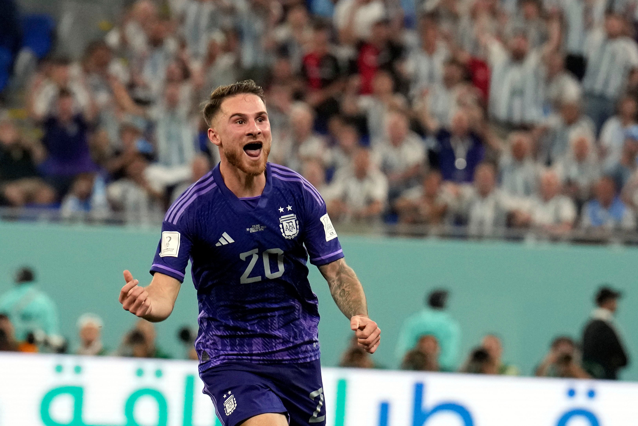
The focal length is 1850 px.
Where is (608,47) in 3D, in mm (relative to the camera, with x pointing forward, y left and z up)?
(21719, -3397, 1941)

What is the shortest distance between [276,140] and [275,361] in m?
11.8

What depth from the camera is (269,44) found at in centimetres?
2281

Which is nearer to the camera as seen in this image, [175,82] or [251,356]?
[251,356]

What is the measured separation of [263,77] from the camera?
22.3 metres

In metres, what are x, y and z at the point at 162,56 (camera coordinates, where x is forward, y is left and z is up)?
(22.84, 1.94, 1.93)

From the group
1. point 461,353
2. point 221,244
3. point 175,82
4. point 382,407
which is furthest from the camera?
point 175,82

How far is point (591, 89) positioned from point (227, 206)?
1330 centimetres

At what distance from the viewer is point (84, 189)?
20.1 metres

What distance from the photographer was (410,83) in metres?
21.6

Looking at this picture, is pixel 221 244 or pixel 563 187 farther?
pixel 563 187

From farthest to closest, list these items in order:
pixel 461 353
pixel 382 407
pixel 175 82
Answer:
pixel 175 82 → pixel 461 353 → pixel 382 407

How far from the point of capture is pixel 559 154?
2011 centimetres

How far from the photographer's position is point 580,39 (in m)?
22.0

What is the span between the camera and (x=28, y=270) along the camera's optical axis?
19.4m

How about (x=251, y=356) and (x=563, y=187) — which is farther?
(x=563, y=187)

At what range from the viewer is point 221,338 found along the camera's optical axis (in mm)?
8852

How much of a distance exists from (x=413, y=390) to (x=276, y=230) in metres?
4.67

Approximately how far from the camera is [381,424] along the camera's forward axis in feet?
43.2

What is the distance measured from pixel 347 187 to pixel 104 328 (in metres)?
2.91

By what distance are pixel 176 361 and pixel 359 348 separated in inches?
159

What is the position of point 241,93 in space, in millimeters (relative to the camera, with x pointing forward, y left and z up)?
(8922, 373, 577)

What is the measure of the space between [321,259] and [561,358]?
30.9 ft
